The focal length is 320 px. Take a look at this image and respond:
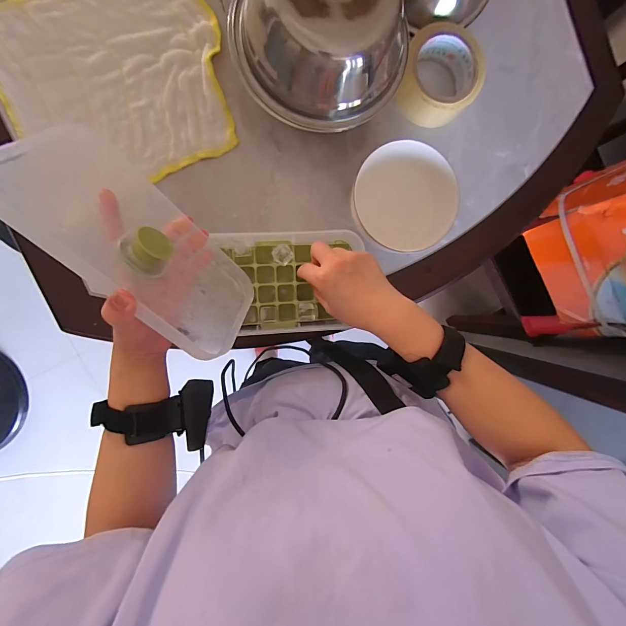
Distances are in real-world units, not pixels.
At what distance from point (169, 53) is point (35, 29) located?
5.87 inches

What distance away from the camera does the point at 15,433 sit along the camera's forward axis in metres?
1.13

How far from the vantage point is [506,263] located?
812mm

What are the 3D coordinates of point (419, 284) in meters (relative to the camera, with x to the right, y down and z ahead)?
(0.148, -0.040, 0.444)

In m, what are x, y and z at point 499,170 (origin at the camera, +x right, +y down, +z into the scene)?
(0.266, -0.203, 0.454)

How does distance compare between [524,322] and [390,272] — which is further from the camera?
[524,322]

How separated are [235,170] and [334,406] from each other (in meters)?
0.32

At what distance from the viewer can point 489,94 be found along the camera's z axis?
450mm

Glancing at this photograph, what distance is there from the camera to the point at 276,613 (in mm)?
150

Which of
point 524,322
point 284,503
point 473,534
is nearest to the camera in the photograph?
point 473,534

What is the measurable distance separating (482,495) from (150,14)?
0.58 metres

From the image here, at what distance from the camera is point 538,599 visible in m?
0.15

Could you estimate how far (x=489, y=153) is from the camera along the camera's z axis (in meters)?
0.45

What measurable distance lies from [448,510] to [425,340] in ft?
0.51

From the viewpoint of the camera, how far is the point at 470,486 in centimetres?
19.5

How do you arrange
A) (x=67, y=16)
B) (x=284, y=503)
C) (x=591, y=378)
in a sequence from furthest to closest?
1. (x=591, y=378)
2. (x=67, y=16)
3. (x=284, y=503)

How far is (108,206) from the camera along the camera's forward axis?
0.28 metres

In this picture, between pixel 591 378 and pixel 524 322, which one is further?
pixel 524 322

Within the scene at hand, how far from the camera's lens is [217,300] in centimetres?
33.5

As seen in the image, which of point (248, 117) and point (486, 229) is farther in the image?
point (486, 229)

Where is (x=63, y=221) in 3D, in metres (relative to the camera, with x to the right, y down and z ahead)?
(-0.189, -0.069, 0.241)

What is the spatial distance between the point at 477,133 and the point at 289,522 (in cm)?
52.2

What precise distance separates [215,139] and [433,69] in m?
0.32
